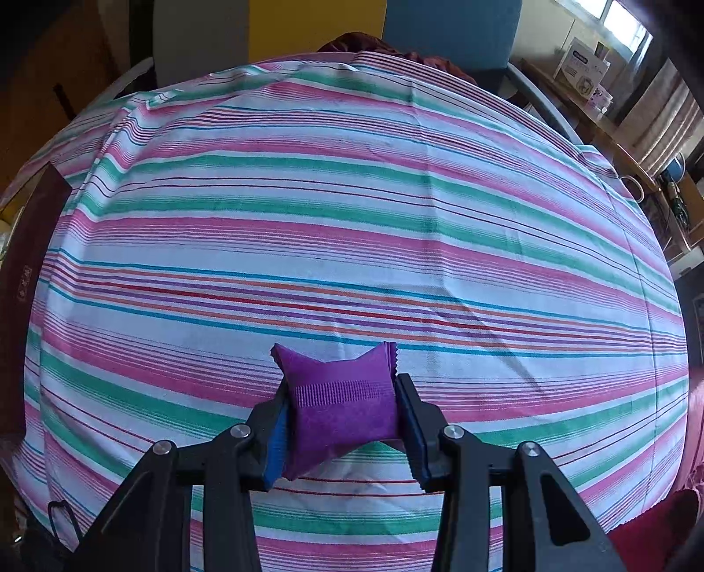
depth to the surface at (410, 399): 94 mm
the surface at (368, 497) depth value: 110 mm
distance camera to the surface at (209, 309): 136 mm
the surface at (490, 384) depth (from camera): 136 mm
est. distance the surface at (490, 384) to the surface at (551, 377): 55 mm
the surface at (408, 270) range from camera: 156 mm
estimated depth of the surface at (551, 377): 140 mm
